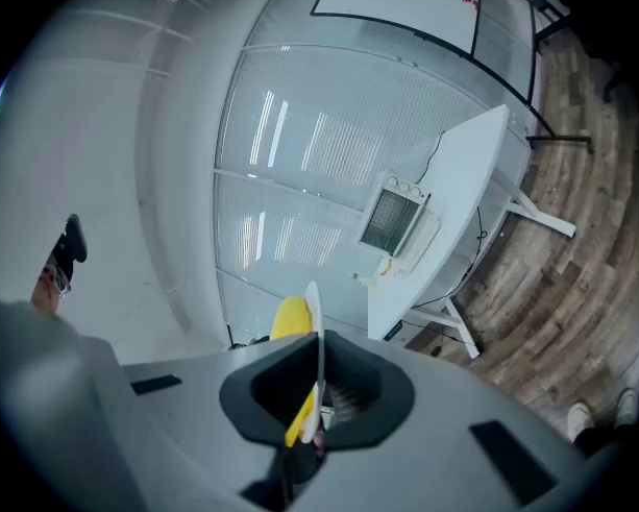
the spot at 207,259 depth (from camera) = 1.62 meters.
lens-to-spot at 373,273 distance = 1.24 meters.
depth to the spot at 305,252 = 1.30 meters.
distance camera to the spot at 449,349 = 0.88 meters.
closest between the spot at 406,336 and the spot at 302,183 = The spot at 302,183.
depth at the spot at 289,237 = 1.26 meters.
